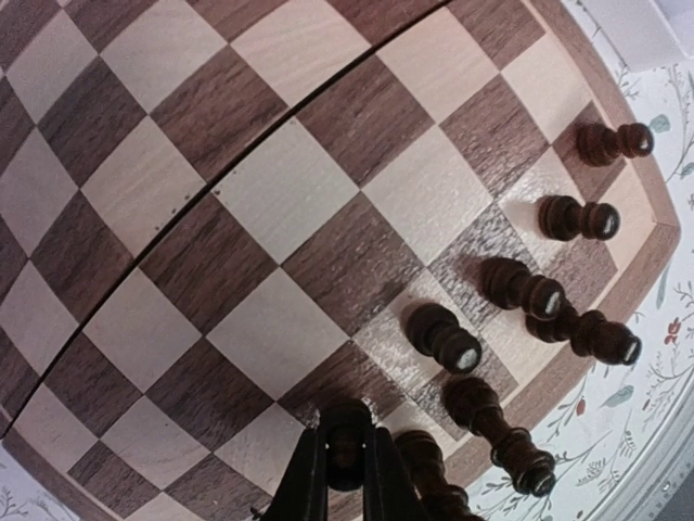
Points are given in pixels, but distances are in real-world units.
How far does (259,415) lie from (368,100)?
0.099 meters

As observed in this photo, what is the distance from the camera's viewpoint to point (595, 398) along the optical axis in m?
0.157

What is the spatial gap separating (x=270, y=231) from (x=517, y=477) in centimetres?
9.1

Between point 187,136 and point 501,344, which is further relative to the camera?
point 501,344

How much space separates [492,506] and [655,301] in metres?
0.145

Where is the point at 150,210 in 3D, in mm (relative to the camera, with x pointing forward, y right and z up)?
(94, -54, 13)

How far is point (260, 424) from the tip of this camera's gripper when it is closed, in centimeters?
2.9

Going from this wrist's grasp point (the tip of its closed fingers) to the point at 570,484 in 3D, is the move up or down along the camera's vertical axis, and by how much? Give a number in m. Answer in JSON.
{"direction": "down", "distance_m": 0.087}

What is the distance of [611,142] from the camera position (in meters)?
0.096

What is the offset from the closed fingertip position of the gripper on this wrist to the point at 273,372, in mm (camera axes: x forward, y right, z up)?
(11, -21, 17)

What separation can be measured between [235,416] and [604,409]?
0.192m

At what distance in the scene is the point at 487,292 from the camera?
0.110m

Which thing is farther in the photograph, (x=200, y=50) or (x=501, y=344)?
(x=501, y=344)

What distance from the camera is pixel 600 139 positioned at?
0.101 meters

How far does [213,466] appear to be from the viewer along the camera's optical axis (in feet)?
0.348

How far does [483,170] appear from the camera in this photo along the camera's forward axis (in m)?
0.105

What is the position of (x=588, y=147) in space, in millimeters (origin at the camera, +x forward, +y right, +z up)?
(106, 85, 38)

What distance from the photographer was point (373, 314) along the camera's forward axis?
0.106 metres

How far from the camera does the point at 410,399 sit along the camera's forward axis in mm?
112

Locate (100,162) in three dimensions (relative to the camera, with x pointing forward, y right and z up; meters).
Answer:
(0.090, -0.071, 0.027)

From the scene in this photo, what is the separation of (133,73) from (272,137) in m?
0.048

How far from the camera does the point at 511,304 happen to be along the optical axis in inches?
3.97

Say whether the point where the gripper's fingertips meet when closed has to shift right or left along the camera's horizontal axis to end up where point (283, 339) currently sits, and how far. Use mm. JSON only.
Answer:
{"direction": "left", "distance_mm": 18}

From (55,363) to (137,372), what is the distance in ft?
0.107
